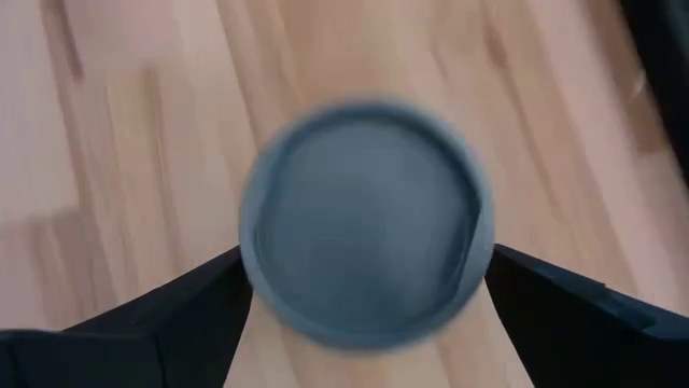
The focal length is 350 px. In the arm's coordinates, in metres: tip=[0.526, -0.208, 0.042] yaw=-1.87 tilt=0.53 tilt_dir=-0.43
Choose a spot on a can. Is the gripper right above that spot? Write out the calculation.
Can: pixel (366, 220)
Spot straight below the gripper: (376, 255)
Offset right in the picture ≈ -0.005 m
Offset up in the picture ≈ 0.009 m
Picture right, in the arm's axes = (cos(yaw), sin(yaw)) = (cos(-1.87), sin(-1.87)) = (-0.295, -0.956)
Picture up, in the arm's axes = (-sin(yaw), cos(yaw)) = (0.956, -0.295)
Move = offset right × picture right + offset up × picture up = -0.005 × (-0.295, -0.956) + 0.009 × (0.956, -0.295) = (0.010, 0.002) m
Goal = tip + move = (0.526, -0.208) + (0.010, 0.002) = (0.536, -0.206) m
Length of the move = √(0.010² + 0.002²) = 0.010 m
Lined up (within 0.02 m)? 0.010 < 0.02, so yes
